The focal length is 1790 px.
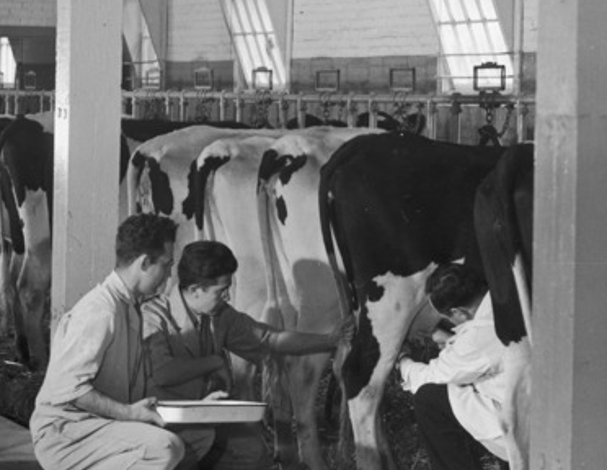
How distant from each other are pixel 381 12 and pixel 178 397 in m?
9.64

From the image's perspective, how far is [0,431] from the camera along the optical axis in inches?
353

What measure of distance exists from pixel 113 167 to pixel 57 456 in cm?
135

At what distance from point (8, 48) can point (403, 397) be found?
12.9 metres

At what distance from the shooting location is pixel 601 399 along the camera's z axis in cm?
418

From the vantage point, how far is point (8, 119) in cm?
1208

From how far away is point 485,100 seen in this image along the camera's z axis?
10262 millimetres

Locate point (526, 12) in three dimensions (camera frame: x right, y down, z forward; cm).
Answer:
(179, -179, 1431)

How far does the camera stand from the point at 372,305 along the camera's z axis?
7.24 metres

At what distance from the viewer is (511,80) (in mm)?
14572

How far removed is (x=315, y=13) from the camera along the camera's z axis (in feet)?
56.1

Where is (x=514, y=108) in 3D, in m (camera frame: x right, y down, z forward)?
(1.31, -0.78, 11.02)

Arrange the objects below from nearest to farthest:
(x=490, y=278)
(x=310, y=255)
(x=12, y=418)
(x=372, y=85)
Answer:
1. (x=490, y=278)
2. (x=310, y=255)
3. (x=12, y=418)
4. (x=372, y=85)

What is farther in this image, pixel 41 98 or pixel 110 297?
pixel 41 98

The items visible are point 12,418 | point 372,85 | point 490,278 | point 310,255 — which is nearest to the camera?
point 490,278

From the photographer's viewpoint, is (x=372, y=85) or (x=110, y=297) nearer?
(x=110, y=297)

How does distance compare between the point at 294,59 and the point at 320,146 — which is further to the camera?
the point at 294,59

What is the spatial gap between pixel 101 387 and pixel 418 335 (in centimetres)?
160

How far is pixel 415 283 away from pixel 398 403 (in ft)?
4.43

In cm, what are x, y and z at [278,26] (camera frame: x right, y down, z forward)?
(-25, -208, 1790)

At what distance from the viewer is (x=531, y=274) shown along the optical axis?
5943 mm

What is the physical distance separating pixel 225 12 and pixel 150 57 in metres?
2.07

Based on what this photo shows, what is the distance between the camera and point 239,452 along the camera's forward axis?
6.77 meters
